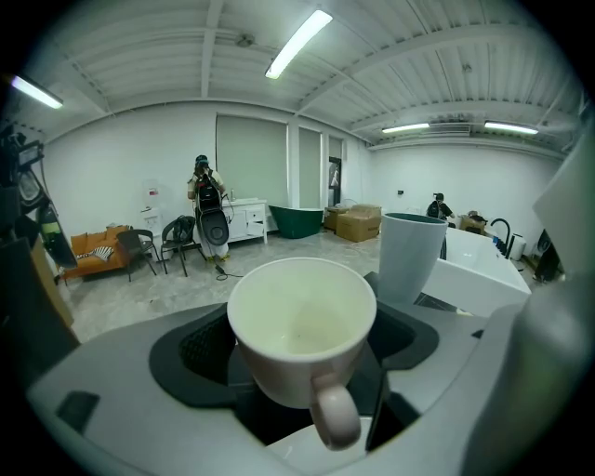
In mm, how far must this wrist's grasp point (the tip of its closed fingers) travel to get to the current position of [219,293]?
1466

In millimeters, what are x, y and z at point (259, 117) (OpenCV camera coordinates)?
(-799, -2332, 2243)

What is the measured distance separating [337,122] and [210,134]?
290.7 centimetres

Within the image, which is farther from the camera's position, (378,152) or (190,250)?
(378,152)

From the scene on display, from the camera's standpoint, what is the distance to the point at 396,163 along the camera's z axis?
11.890 feet

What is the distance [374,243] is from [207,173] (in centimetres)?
280.7

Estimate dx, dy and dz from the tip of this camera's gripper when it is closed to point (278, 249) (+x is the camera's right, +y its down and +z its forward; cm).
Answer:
(-35.9, 18.4, 213.1)

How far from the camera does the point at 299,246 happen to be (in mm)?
2349

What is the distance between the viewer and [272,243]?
2513 millimetres

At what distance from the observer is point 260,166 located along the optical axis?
2.63 meters

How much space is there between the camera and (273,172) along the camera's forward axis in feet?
9.24

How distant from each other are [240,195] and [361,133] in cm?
377.1

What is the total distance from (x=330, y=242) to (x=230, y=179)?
2202mm

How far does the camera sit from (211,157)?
202.4cm

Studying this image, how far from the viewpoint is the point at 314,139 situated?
3.08 meters

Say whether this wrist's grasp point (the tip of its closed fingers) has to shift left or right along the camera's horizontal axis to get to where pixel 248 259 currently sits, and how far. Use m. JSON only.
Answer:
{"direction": "left", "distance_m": 0.736}

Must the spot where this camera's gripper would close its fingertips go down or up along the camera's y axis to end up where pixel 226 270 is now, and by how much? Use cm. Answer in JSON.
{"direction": "down", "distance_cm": 39.1}

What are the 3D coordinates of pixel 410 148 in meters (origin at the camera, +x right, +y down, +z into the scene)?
(3.287, -2.592, 3.136)

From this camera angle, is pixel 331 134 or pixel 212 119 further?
pixel 331 134

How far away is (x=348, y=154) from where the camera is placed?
368.2 centimetres

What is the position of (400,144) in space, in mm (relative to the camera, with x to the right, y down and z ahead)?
(2918, -2645, 3152)

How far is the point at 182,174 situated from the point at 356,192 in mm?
4465

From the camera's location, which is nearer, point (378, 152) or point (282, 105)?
point (282, 105)

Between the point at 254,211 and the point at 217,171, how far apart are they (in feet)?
3.50

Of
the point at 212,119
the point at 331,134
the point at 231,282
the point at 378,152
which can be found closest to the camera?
the point at 231,282

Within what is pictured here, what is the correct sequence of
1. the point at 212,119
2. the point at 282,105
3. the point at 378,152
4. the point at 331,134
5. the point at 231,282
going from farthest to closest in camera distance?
the point at 378,152 → the point at 331,134 → the point at 282,105 → the point at 212,119 → the point at 231,282

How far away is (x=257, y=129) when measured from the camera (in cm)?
236.3
